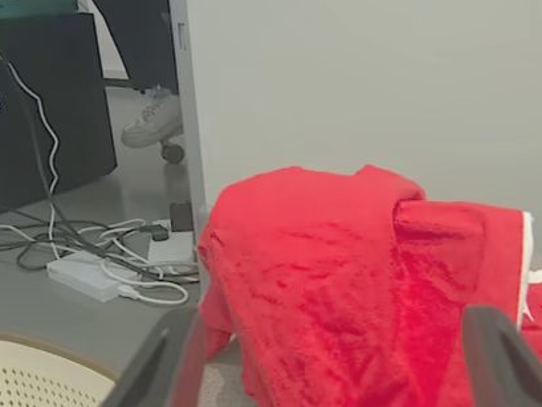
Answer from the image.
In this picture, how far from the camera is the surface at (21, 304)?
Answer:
roughly 1.430 m
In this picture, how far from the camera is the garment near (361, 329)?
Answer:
roughly 0.268 m
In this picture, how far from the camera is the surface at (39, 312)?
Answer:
roughly 1.401 m
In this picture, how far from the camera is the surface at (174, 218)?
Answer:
roughly 1.710 m
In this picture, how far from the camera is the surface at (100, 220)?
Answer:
roughly 1.775 m
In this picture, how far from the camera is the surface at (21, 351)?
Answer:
roughly 0.920 m
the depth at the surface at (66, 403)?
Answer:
roughly 0.887 m
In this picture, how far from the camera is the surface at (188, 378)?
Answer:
roughly 0.094 m
